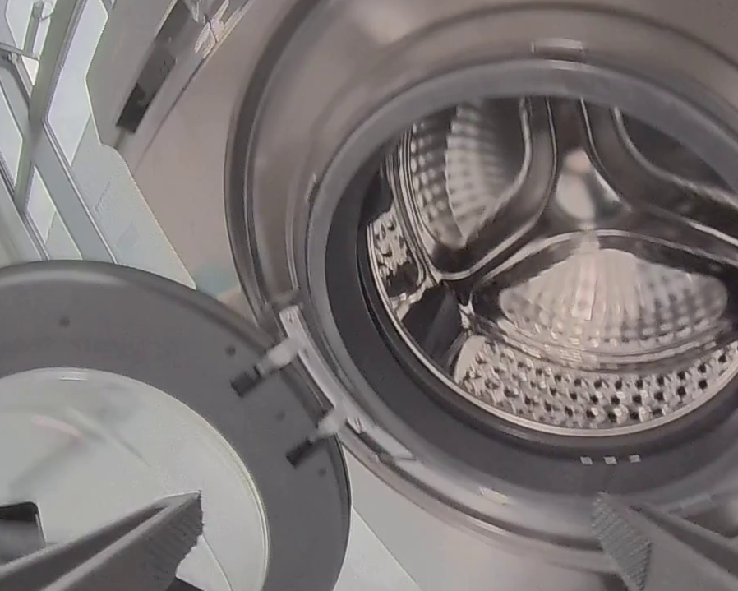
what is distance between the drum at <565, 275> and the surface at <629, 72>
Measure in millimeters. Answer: Approximately 402 mm.
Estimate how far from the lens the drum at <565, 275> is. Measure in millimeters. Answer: Approximately 508 mm.
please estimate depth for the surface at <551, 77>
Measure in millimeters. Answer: Approximately 156 mm.
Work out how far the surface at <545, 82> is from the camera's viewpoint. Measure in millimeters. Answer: Approximately 158 mm.
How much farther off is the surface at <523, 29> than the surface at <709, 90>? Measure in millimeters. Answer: Approximately 30 mm.
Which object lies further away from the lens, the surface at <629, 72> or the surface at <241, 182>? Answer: The surface at <241, 182>.
